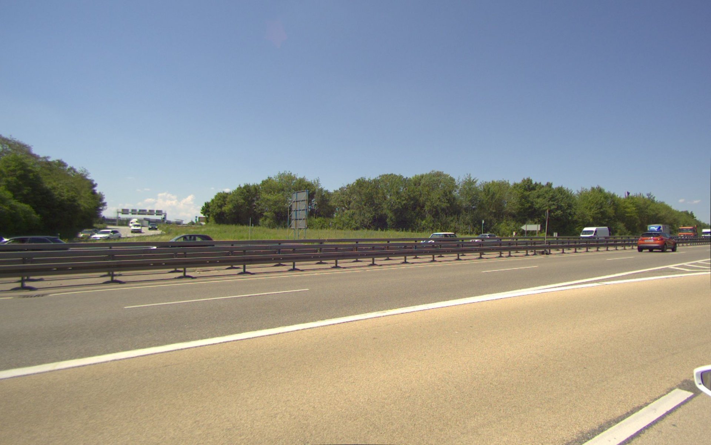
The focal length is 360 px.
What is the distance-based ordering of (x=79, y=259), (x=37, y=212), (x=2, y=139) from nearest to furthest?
(x=79, y=259) → (x=37, y=212) → (x=2, y=139)

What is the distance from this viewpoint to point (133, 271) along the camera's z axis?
12.3m

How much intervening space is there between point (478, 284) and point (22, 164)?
223 ft

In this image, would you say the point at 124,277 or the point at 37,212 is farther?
the point at 37,212

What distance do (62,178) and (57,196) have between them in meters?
9.74

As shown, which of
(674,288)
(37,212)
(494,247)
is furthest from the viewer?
(37,212)

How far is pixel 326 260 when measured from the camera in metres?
16.4

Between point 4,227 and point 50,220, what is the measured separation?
471 inches

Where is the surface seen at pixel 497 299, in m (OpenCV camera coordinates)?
(2.69, 1.38, 7.02)

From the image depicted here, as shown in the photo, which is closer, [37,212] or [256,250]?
[256,250]

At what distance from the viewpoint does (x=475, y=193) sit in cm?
7875

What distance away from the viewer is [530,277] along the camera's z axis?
10034mm

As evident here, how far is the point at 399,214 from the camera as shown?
78.7 meters

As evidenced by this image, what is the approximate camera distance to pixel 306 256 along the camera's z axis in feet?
47.5

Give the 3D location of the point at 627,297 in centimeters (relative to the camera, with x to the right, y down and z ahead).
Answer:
(542, 140, 733)

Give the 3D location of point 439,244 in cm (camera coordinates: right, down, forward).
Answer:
(426, 95, 1904)

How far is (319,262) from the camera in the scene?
1558 cm

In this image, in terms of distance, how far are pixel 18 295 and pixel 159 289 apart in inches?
119

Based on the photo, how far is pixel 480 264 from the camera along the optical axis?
47.1 ft

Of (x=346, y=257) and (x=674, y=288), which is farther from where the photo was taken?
(x=346, y=257)

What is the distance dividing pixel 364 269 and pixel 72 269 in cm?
884

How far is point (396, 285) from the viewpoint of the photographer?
29.8 feet

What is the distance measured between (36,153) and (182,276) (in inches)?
3039
